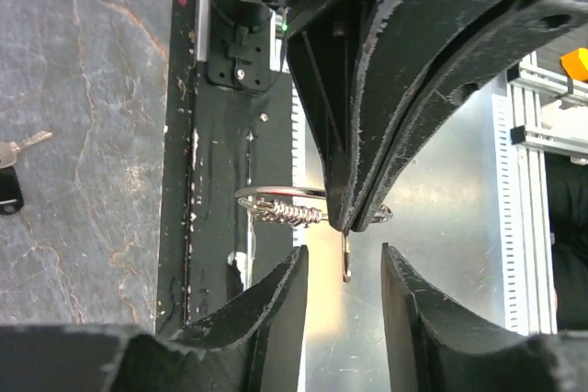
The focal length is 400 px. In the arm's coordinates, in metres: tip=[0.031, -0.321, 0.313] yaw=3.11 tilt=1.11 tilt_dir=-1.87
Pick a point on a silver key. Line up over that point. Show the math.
Silver key: pixel (5, 150)
Where the gripper would land: (211, 261)
Error right in the picture ≈ -0.178 m
Error up in the picture ≈ 0.095 m
Picture right, in the arm's axes = (cos(yaw), sin(yaw)) = (cos(3.11), sin(3.11)) = (-1.000, 0.032)
Picture up, in the arm's axes = (-sin(yaw), cos(yaw)) = (-0.032, -1.000)
Move = error right × picture right + error up × picture up = -0.178 × (-1.000, 0.032) + 0.095 × (-0.032, -1.000) = (0.175, -0.101) m
New position = tip + move = (0.031, -0.321) + (0.175, -0.101) = (0.206, -0.422) m
Distance to move = √(0.175² + (-0.101)²) = 0.202 m
Lined up before moving (within 0.02 m)? 0.202 ≥ 0.02, so no
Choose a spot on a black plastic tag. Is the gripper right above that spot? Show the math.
Black plastic tag: pixel (0, 178)
Where the gripper would land: (211, 261)
Error right in the picture ≈ -0.179 m
Error up in the picture ≈ 0.069 m
Picture right, in the arm's axes = (cos(yaw), sin(yaw)) = (cos(3.11), sin(3.11)) = (-1.000, 0.032)
Picture up, in the arm's axes = (-sin(yaw), cos(yaw)) = (-0.032, -1.000)
Move = error right × picture right + error up × picture up = -0.179 × (-1.000, 0.032) + 0.069 × (-0.032, -1.000) = (0.177, -0.075) m
New position = tip + move = (0.031, -0.321) + (0.177, -0.075) = (0.208, -0.396) m
Distance to move = √(0.177² + (-0.075)²) = 0.192 m
Lined up (within 0.02 m)? 0.192 ≥ 0.02, so no
